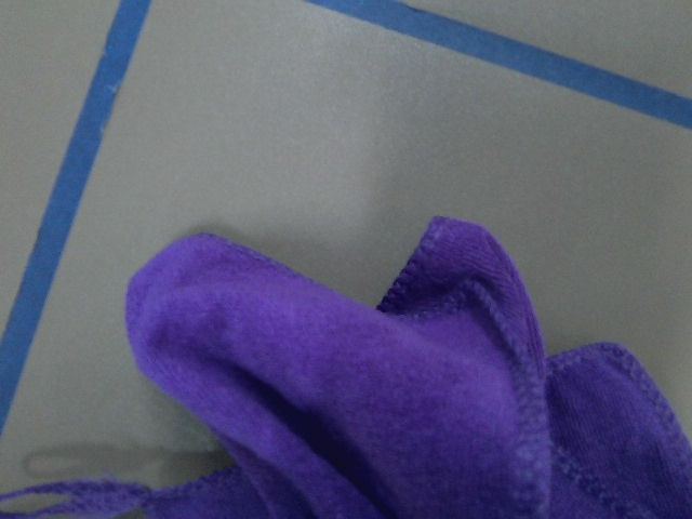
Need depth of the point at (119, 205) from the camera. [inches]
6.6 in or so.
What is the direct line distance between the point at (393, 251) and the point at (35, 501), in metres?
They're about 0.145 m apart.
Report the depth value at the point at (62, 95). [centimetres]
Close to 16.7 cm.
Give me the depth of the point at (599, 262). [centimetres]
17.2 cm from the camera.
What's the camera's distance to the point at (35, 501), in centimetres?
Maybe 16.4 cm.
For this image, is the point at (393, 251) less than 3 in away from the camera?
no
